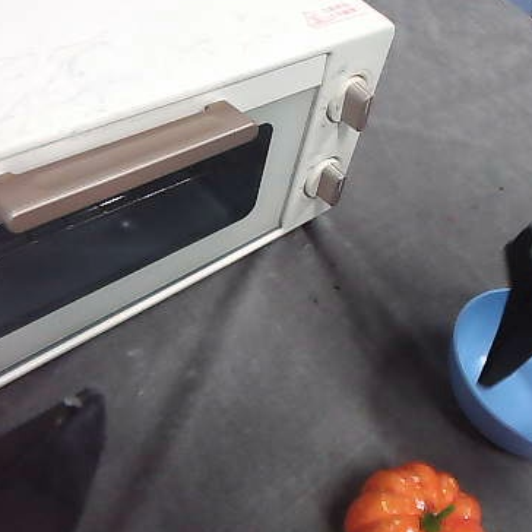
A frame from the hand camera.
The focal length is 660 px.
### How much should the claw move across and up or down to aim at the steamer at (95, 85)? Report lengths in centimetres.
left by 12.6cm; up by 3.0cm

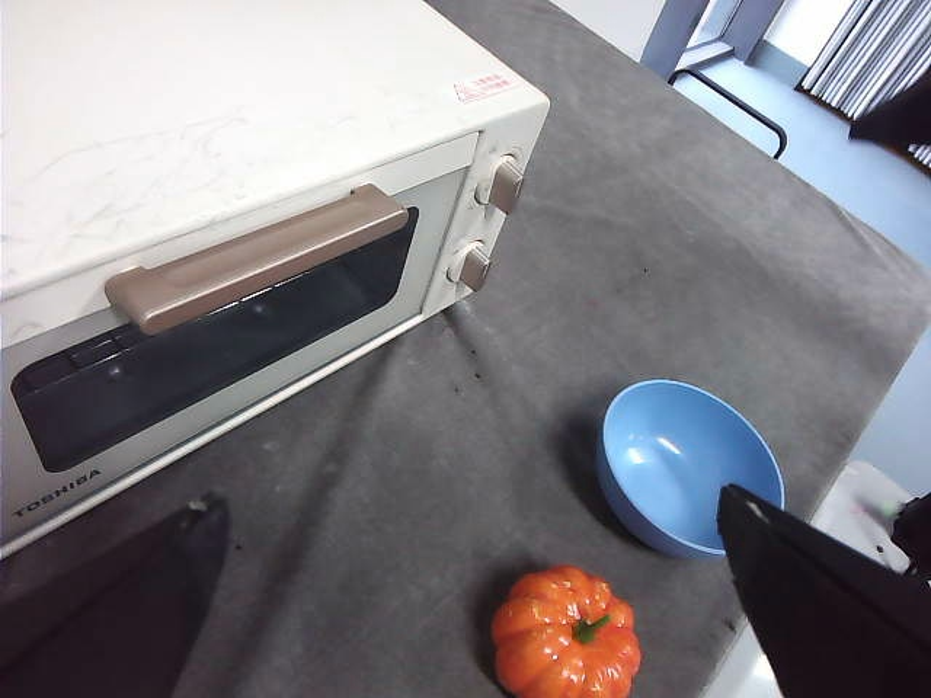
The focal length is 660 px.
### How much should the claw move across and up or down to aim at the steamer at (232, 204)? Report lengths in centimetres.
left by 10.4cm; up by 3.1cm

